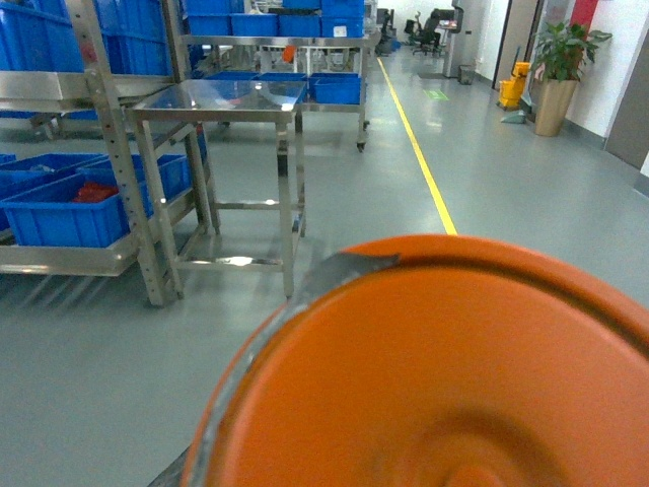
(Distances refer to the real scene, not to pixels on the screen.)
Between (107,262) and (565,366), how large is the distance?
1543 mm

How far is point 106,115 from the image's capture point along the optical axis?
125.5 centimetres

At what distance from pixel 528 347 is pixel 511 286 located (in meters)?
0.016

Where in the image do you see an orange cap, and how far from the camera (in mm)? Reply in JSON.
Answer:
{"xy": [437, 374], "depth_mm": 92}

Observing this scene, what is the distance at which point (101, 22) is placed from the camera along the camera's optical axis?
57.31 inches

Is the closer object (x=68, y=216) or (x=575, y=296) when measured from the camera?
(x=575, y=296)

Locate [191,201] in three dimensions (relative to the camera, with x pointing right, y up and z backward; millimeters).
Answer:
(-730, 264, -2108)

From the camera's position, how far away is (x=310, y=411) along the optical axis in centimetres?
8.7

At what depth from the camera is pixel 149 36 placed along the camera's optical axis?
1.654 metres

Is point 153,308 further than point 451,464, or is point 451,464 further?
point 153,308

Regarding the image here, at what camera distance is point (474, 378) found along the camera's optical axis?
0.090 metres

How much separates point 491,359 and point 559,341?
1.6 cm

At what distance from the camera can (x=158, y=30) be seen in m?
1.720

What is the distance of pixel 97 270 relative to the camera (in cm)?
141.0

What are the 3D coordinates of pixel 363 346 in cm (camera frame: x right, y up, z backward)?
(0.7, -2.2, -9.5)

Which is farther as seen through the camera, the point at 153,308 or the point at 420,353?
the point at 153,308

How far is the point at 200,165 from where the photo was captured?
6.589 ft

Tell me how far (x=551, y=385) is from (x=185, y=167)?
89.12 inches
